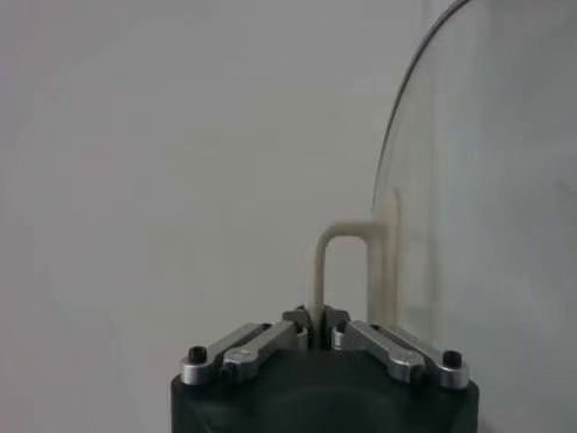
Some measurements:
Let me know whether the point at (120,75) is farther from the camera than 100 centimeters. Return a boolean. false
Depth to the point at (32,317), please. [centimeters] About 57.8 centimeters.
Depth to the point at (226,30), please. [centimeters] Close to 55.3 centimeters.
Work out how far the point at (120,75) is from the point at (226,30). [centimeters] approx 16.3 centimeters
Say the depth of the point at (92,257). [centimeters] Its depth is about 57.3 centimeters.
